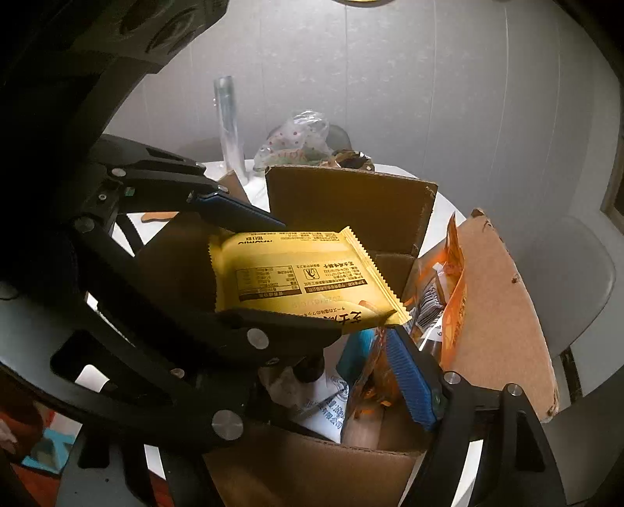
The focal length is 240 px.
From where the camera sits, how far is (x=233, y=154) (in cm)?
53.4

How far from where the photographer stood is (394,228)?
180 mm

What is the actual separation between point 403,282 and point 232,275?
15.9 cm

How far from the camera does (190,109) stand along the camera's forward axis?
99.0 cm

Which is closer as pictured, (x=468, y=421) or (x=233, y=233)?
(x=468, y=421)

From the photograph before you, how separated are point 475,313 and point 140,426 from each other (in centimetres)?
15.0

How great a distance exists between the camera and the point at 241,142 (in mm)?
529

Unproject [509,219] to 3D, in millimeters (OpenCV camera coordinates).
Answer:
(1206, -284, 1077)

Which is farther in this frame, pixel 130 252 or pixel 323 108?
pixel 323 108

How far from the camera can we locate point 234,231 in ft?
0.438

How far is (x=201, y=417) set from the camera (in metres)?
0.039

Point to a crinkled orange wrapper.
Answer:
(371, 374)

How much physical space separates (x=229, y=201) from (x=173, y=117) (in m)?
1.435

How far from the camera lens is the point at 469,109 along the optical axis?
771 mm

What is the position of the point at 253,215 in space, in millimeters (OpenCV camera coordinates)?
(-33, -29, 132)

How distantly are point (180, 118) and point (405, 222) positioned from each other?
4.689 ft

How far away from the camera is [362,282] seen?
0.125m

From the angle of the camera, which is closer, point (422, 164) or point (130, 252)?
point (130, 252)
